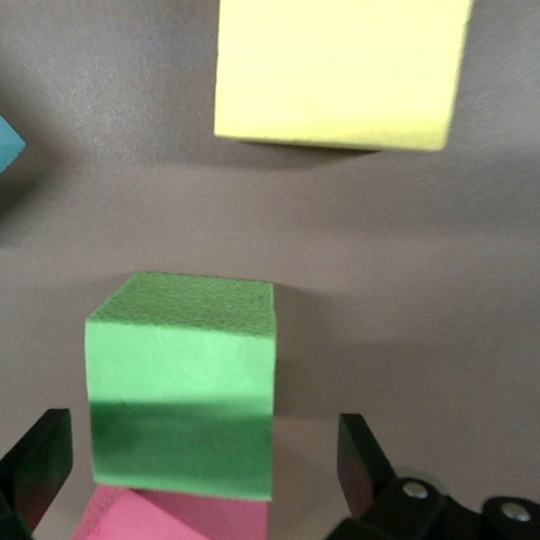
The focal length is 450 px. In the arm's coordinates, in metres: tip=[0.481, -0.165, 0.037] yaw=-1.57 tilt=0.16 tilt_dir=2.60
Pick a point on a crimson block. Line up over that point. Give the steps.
Crimson block: at (172, 519)
Going straight down, the gripper lands at: (205, 435)
Error right in the image ≈ -0.010 m
Error up in the image ≈ -0.024 m
Image right, in the arm's axes = (cos(yaw), sin(yaw)) = (cos(-1.57), sin(-1.57)) = (0.001, -1.000)
Image up, in the arm's axes = (-sin(yaw), cos(yaw)) = (1.000, 0.001)
Move = error right × image right + error up × image up = -0.010 × (0.001, -1.000) + (-0.024) × (1.000, 0.001) = (-0.024, 0.010) m
New position = tip + move = (0.481, -0.165) + (-0.024, 0.010) = (0.457, -0.155) m
Length of the move = √((-0.024)² + 0.010²) = 0.026 m
Lined up to begin with (within 0.02 m)? 0.026 ≥ 0.02, so no
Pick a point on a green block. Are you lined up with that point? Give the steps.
Green block: at (181, 376)
Going straight down, the gripper lands at: (205, 435)
Error right in the image ≈ -0.004 m
Error up in the image ≈ 0.033 m
Image right, in the arm's axes = (cos(yaw), sin(yaw)) = (cos(-1.57), sin(-1.57)) = (0.001, -1.000)
Image up, in the arm's axes = (-sin(yaw), cos(yaw)) = (1.000, 0.001)
Move = error right × image right + error up × image up = -0.004 × (0.001, -1.000) + 0.033 × (1.000, 0.001) = (0.033, 0.004) m
New position = tip + move = (0.481, -0.165) + (0.033, 0.004) = (0.514, -0.161) m
Length of the move = √(0.033² + 0.004²) = 0.033 m
Lined up (within 0.02 m)? 0.033 ≥ 0.02, so no
